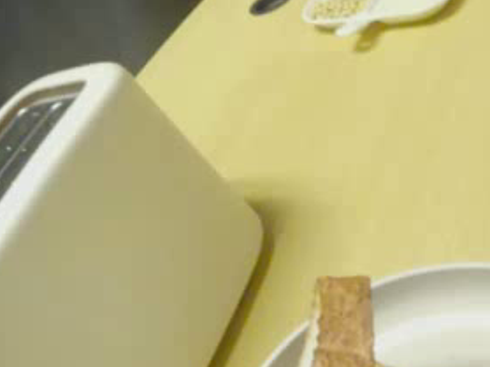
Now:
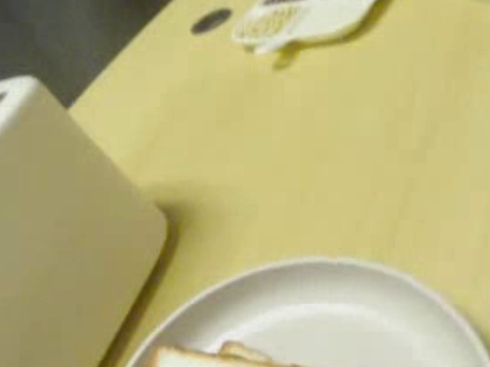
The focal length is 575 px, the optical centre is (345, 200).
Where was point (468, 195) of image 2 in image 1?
out of view
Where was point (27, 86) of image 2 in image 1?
[109, 74]
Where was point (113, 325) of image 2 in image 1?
[213, 339]
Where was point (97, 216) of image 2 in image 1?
[194, 218]
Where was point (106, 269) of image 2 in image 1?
[205, 278]
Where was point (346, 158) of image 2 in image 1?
[462, 148]
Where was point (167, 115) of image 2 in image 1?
[240, 102]
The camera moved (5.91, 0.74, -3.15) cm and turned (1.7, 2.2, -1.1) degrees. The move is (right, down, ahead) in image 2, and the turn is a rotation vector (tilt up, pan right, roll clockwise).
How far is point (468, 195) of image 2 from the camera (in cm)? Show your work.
Same point in image 1: out of view, so can't triangulate
Depth by eye ≈ 33.2 cm
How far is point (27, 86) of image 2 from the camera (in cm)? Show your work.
Same point in image 1: (109, 74)
Lens distortion: too large to triangulate
Depth by eye ≈ 28.4 cm
